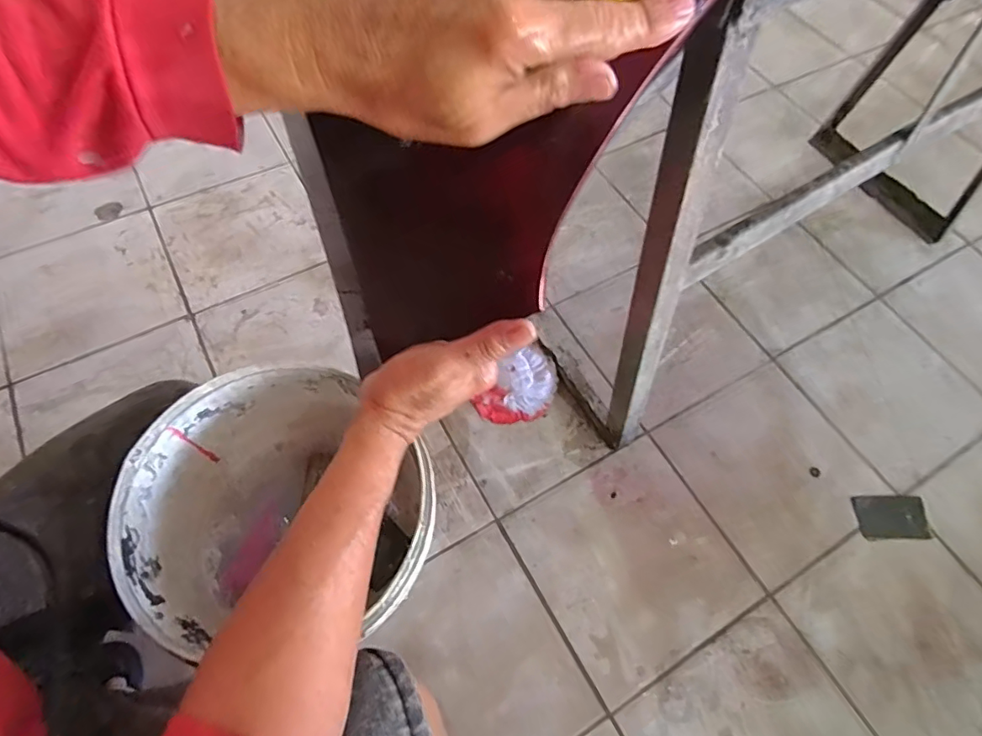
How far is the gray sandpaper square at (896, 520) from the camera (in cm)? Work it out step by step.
Edge pixels: (855, 517), (926, 516)
True size ≈ 11.5 cm
Size in the image = sqrt((926 - 855)^2 + (517 - 516)^2) = 71 px
Focal length ≈ 530 px
Depth = focal length * true size / size in the image = 530 * 11.5 / 71 = 85.8 cm
